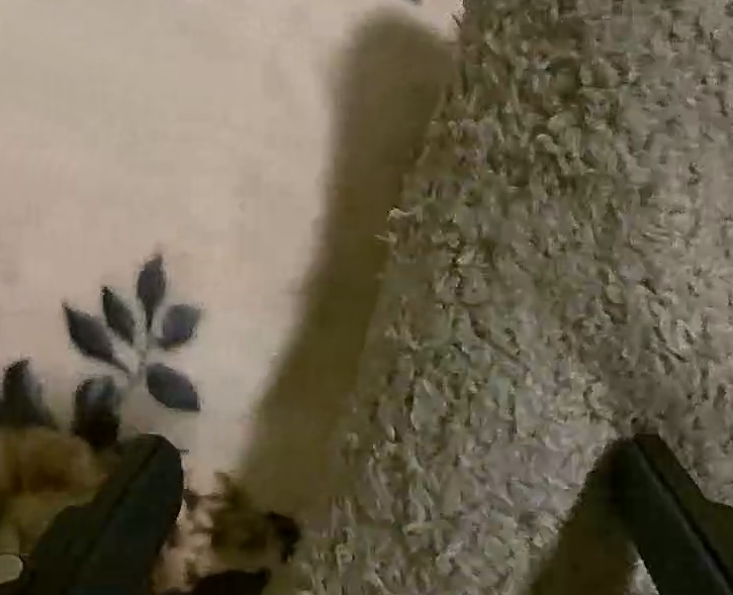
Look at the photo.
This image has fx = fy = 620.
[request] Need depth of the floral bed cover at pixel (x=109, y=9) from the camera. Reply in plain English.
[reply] Somewhere near 18.9 cm.
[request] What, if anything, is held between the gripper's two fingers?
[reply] Nothing is held between the gripper's fingers.
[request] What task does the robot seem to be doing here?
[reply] The task isn't clear, but the open gripper is over fabric, so it may be about to handle it.
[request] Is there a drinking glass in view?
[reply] No, there is no drinking glass in view.
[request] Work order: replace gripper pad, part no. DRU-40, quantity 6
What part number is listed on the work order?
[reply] DRU-40
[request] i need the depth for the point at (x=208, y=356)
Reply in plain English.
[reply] 17.5 cm.
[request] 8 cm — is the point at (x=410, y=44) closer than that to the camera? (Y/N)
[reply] N
